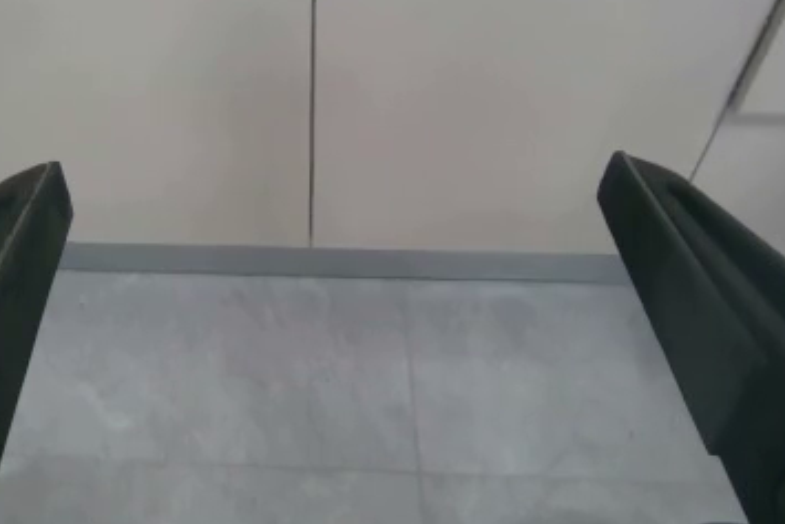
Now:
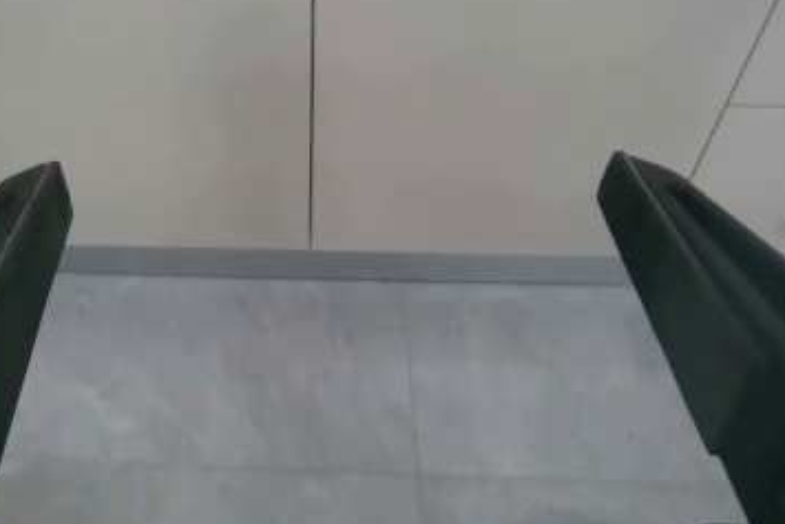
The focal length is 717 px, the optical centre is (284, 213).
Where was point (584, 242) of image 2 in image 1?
[585, 240]
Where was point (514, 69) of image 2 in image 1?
[515, 67]
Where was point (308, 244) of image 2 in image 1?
[309, 242]
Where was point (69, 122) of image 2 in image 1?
[69, 120]
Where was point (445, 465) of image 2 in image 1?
[446, 464]
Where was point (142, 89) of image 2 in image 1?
[142, 87]
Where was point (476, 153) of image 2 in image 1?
[477, 152]
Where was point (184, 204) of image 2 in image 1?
[184, 202]
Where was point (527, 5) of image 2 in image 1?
[529, 3]
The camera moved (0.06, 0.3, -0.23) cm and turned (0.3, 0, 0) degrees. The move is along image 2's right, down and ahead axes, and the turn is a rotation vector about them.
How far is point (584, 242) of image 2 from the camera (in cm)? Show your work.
In image 1: (585, 240)
Lens distortion: small
With the camera's turn undone = (585, 240) rotated by (-0.3, 0, 0) degrees = (585, 244)
Parallax in y = 244 − 242 = 2 px, too small to triangulate
Depth ≈ 85.3 cm
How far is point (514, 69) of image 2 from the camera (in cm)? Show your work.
In image 1: (515, 67)
Lens distortion: small
With the camera's turn undone = (515, 67) rotated by (-0.3, 0, 0) degrees = (515, 71)
Parallax in y = 71 − 69 = 2 px, too small to triangulate
Depth ≈ 68.4 cm
